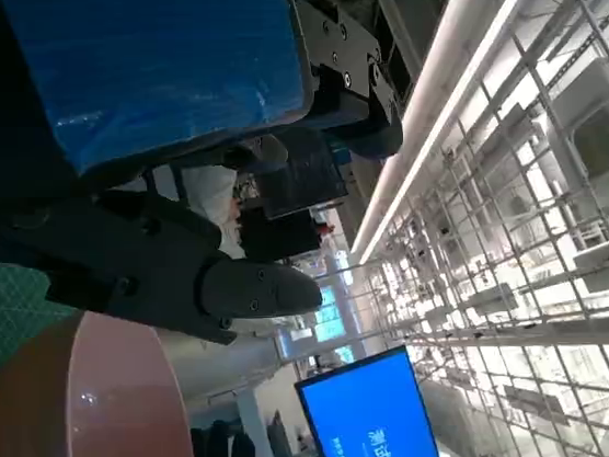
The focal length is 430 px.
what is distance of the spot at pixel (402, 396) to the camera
1.219 metres

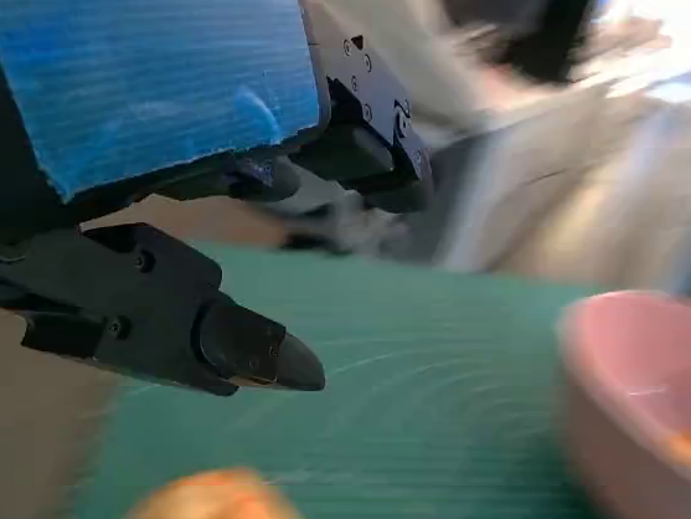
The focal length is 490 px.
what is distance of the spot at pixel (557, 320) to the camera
0.502 metres

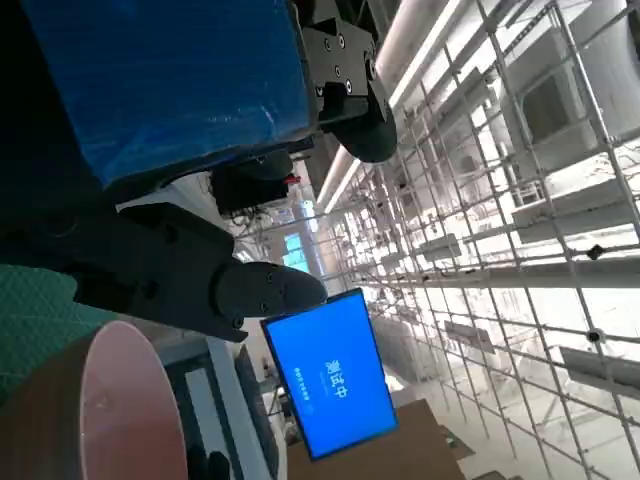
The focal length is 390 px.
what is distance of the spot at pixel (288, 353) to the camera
1.234 metres

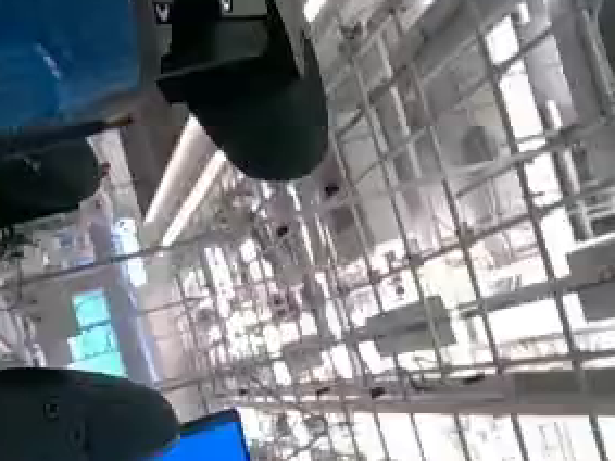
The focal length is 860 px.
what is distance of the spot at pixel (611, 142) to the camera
3.691 metres

